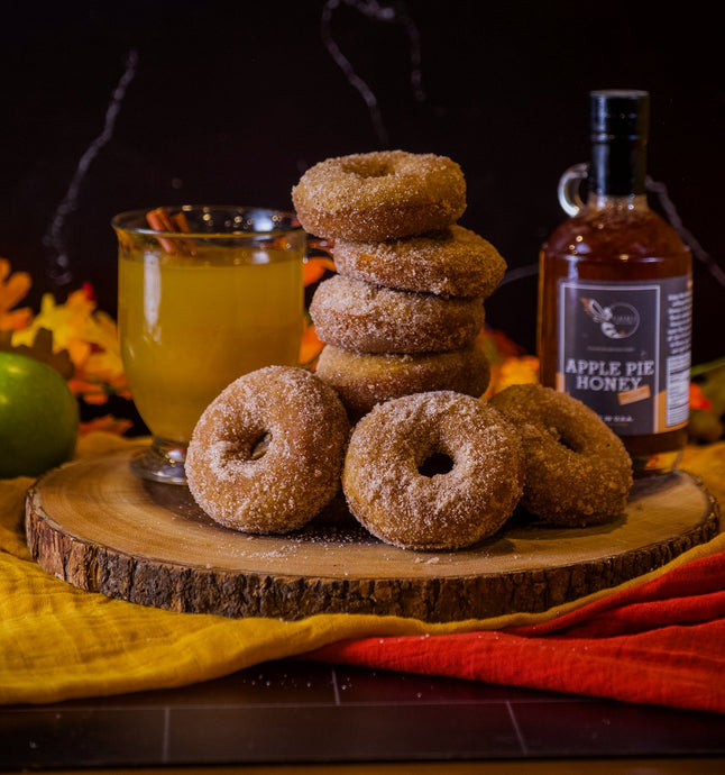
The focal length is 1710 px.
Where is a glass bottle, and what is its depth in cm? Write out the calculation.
Pixel: (618, 292)
Opposite edges: (598, 93), (635, 474)
Size in pixels = sqrt((635 - 598)^2 + (474 - 93)^2) = 383 px
Physical size: about 17.9 cm
Distance = focal length * physical size / size in pixels = 1710 * 17.9 / 383 = 79.9 cm
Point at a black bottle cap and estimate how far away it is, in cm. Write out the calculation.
Pixel: (618, 140)
Opposite edges: (616, 194), (621, 89)
Size in pixels = sqrt((621 - 616)^2 + (194 - 89)^2) = 105 px
Physical size: about 4.9 cm
Distance = focal length * physical size / size in pixels = 1710 * 4.9 / 105 = 79.8 cm
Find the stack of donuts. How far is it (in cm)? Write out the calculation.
Pixel: (401, 386)
Opposite edges: (310, 171), (468, 545)
Size in pixels = sqrt((468 - 310)^2 + (545 - 171)^2) = 406 px
Physical size: about 17.1 cm
Distance = focal length * physical size / size in pixels = 1710 * 17.1 / 406 = 72.0 cm
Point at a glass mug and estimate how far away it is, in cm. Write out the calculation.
Pixel: (201, 313)
Opposite edges: (140, 475), (241, 208)
Size in pixels = sqrt((241 - 140)^2 + (475 - 208)^2) = 285 px
Physical size: about 13.3 cm
Distance = focal length * physical size / size in pixels = 1710 * 13.3 / 285 = 79.8 cm
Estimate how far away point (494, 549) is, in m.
0.70
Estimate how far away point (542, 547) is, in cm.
70.5
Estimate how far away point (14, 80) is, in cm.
95.9
